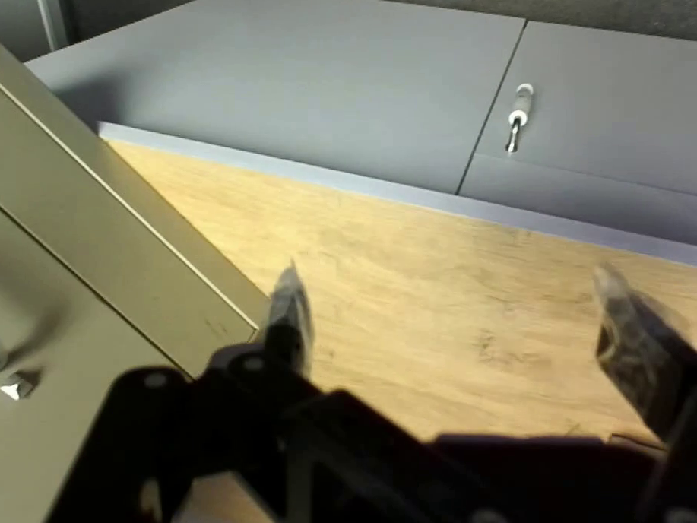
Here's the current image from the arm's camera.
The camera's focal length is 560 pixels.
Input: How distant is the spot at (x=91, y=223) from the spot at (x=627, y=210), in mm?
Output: 477 millimetres
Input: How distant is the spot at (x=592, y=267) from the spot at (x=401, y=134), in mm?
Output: 261 millimetres
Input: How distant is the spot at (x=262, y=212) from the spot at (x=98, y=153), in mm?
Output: 166 millimetres
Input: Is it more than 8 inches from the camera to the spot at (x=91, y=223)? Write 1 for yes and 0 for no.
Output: 1
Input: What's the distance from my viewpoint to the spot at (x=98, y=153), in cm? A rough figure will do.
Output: 52 centimetres
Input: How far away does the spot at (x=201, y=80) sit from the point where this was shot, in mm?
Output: 707 millimetres
